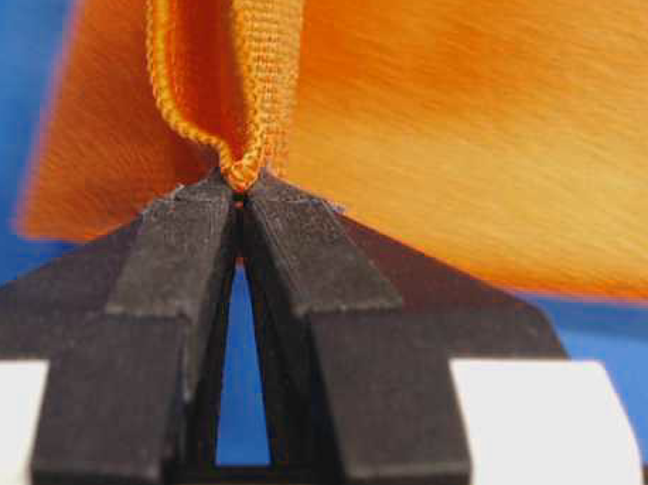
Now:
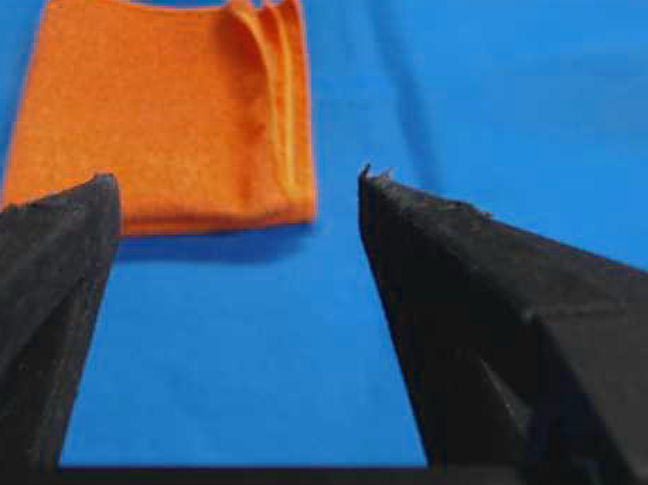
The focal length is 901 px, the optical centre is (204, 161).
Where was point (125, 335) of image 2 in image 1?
out of view
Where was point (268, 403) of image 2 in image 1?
out of view
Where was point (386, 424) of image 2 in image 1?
out of view
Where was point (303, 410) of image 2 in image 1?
out of view
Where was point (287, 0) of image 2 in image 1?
out of view
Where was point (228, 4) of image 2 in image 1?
out of view
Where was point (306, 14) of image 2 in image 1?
out of view
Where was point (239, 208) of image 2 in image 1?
out of view
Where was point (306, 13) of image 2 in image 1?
out of view
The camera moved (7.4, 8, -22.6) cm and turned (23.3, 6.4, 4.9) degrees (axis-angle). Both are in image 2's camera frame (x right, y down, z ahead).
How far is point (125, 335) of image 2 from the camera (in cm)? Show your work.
Same point in image 1: out of view, so can't triangulate
Estimated depth ≈ 38.6 cm
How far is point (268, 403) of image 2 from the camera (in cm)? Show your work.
Same point in image 1: out of view, so can't triangulate
Estimated depth ≈ 36.4 cm
